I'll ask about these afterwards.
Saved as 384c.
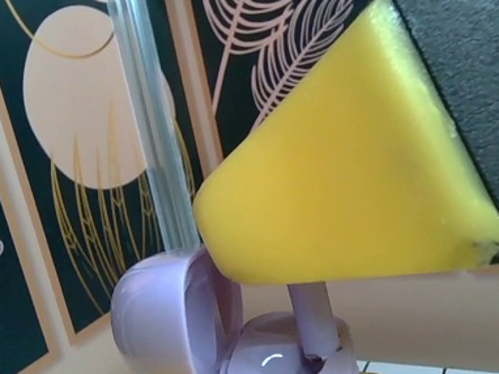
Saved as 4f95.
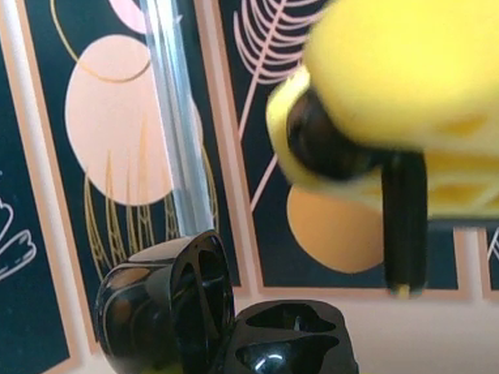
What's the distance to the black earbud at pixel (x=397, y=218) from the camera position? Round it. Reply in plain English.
Approximately 7 centimeters.

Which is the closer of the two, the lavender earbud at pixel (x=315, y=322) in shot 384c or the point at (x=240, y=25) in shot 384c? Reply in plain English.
The lavender earbud at pixel (x=315, y=322) in shot 384c is in front.

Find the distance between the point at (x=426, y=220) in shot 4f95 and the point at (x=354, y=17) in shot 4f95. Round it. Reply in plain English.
~3 centimeters

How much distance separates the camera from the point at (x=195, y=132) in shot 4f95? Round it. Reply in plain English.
It's 85 centimeters away.

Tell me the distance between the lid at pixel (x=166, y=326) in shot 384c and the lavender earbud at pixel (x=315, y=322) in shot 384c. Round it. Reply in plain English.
I'd say 2 centimeters.

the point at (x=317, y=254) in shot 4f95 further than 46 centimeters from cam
yes

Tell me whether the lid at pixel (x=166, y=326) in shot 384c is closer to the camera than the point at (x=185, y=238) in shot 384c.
yes

